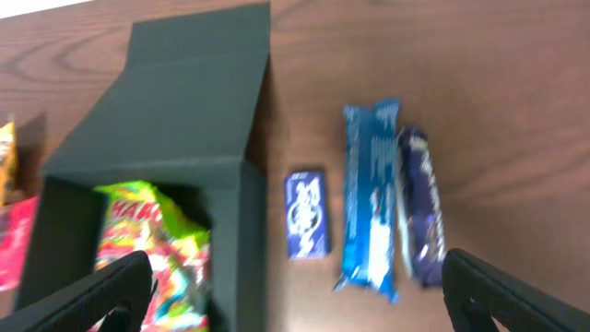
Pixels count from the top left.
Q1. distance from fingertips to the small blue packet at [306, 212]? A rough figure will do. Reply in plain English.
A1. 7 in.

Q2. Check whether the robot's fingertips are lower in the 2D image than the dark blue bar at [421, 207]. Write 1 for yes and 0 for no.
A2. 1.

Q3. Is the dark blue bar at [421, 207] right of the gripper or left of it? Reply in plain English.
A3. Looks like right.

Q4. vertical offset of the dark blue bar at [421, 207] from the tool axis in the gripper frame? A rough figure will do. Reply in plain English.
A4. It's 3 in down.

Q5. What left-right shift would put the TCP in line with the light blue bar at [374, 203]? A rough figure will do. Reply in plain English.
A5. It's 3 in to the right.

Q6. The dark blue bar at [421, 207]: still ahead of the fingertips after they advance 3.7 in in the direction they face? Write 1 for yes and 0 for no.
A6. 1

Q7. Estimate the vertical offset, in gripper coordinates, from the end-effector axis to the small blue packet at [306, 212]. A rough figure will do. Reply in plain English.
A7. The gripper should go 3 in down.

